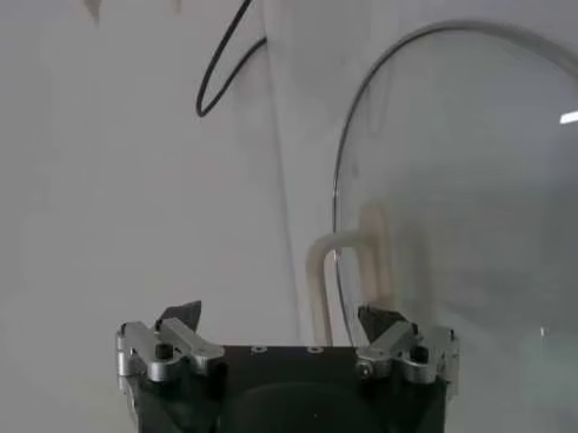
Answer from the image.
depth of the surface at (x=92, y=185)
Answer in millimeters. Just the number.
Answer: 512
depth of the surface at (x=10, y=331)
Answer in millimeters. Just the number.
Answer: 486
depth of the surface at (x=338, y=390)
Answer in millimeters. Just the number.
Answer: 138
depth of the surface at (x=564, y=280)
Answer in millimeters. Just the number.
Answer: 147
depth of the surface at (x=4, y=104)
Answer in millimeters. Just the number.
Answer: 485
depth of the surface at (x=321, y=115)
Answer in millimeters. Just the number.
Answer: 381
